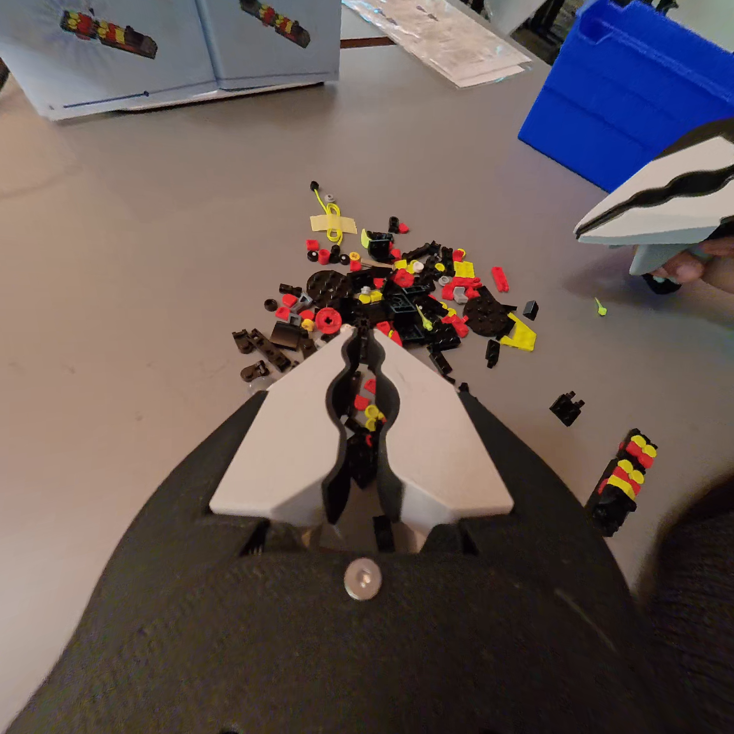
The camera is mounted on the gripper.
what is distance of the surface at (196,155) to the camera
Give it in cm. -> 23.9 cm
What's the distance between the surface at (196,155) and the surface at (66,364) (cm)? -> 18.1 cm
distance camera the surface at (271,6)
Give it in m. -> 0.259 m
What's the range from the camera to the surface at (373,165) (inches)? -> 11.2 in
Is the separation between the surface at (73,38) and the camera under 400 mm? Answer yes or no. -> Yes
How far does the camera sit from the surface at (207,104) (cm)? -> 26.9 cm
